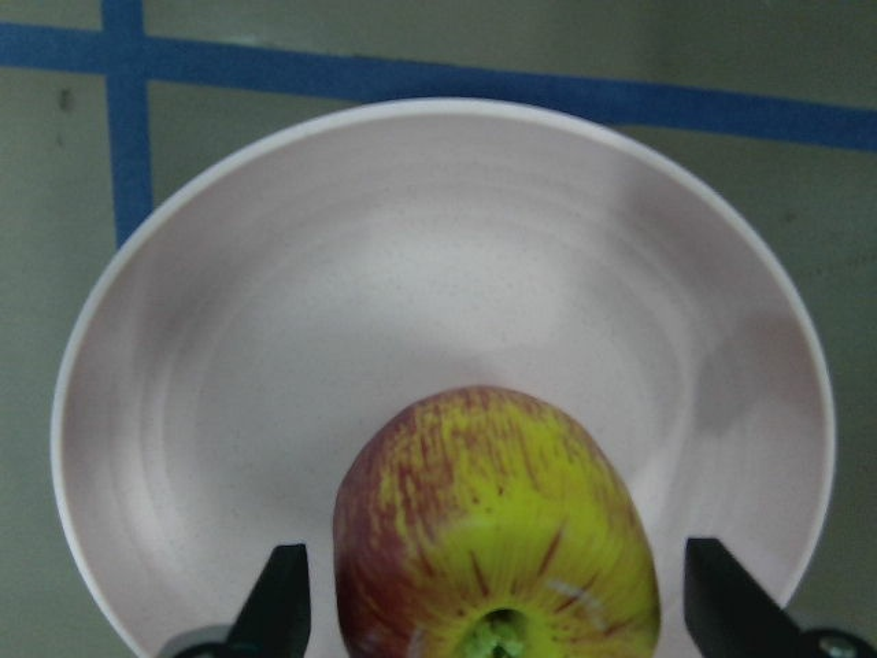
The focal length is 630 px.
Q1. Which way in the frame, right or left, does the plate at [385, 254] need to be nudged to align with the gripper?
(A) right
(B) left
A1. A

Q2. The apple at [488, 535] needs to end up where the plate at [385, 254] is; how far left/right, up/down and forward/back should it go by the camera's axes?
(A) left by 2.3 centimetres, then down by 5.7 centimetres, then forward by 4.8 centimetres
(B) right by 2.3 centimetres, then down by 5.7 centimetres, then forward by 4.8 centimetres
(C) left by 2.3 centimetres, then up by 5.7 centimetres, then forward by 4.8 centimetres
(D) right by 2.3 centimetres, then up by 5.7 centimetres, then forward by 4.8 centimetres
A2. C

